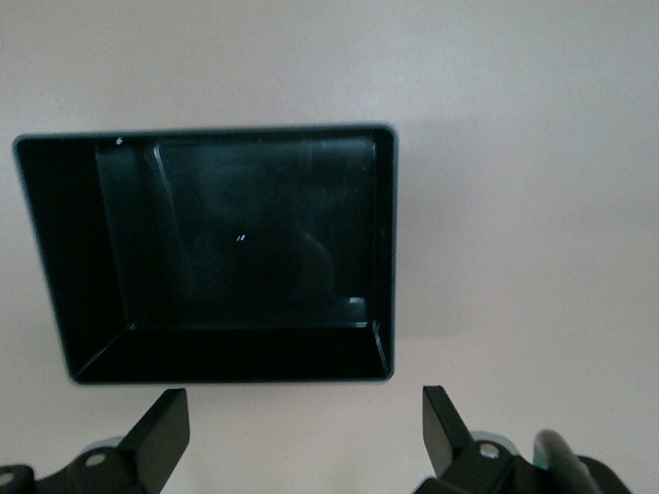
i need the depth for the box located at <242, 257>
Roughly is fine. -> 45cm
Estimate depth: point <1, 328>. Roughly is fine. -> 50cm
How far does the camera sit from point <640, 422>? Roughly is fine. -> 51cm
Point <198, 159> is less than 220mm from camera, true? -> nope
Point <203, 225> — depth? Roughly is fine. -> 44cm
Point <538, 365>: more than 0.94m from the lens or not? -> nope
